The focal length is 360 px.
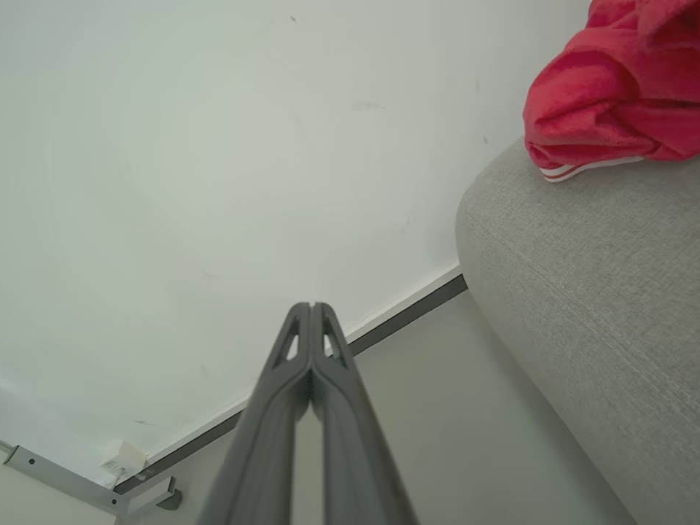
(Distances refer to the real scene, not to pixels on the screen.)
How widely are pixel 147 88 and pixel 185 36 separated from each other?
97mm

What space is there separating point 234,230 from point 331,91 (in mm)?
292

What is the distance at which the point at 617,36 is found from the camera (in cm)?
22.2

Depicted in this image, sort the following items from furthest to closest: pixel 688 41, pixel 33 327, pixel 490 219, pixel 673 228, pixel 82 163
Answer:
pixel 33 327 > pixel 82 163 > pixel 490 219 > pixel 673 228 > pixel 688 41

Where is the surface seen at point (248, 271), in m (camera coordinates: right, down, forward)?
(-0.208, 0.018, 0.703)

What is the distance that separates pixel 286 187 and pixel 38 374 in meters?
0.76

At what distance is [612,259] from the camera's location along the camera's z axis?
9.53 inches

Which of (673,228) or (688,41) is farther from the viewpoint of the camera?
(673,228)

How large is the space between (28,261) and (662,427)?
91.1 cm

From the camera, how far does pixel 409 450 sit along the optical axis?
59.6cm

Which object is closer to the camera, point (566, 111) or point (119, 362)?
point (566, 111)

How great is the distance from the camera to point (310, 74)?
0.56m

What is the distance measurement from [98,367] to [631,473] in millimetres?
950

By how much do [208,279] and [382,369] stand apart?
1.368ft

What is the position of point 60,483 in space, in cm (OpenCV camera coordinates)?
(-66.9, 51.1, 70.3)

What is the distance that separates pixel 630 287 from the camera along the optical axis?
22.5cm

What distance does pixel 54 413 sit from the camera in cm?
81.2

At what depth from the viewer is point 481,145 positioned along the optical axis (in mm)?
654

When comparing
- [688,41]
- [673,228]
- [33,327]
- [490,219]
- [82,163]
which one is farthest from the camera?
[33,327]

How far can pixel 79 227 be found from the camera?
0.61 metres

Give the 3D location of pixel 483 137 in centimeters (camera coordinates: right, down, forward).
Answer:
(22.5, -21.3, 64.7)

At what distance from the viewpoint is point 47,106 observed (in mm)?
523
